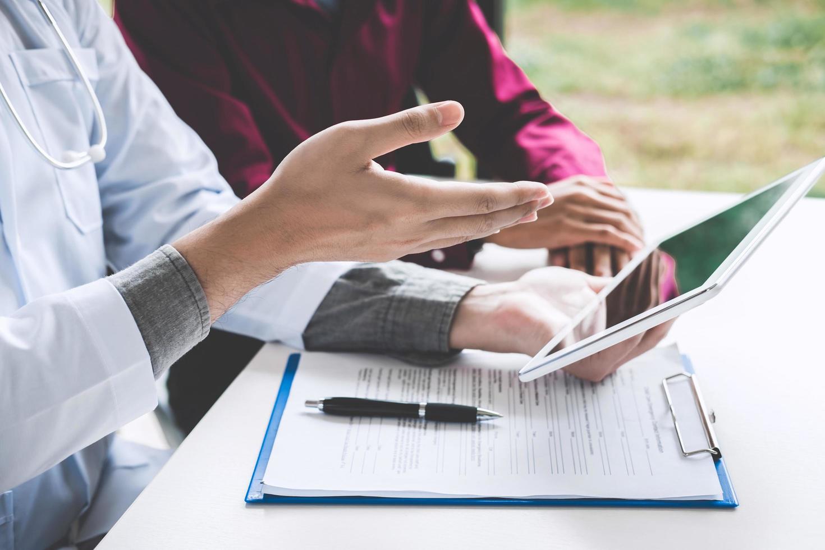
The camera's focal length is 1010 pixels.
1. How long is the paper form, measured along its longest visible side in millimeters?
292 millimetres
2. Need depth of the black pen from the camera. I need it in millimeters.
722 millimetres
3. open gripper how much for the black pen in millimeters?
11 millimetres
4. Let me know the depth of the clipboard metal clip. I need it in millimeters.
718 millimetres
5. Give the depth of the paper form relative to the camera. I need it in millimeters.
690 millimetres
6. How much does the blue clipboard measure along its longest side in millimeters?
309 millimetres
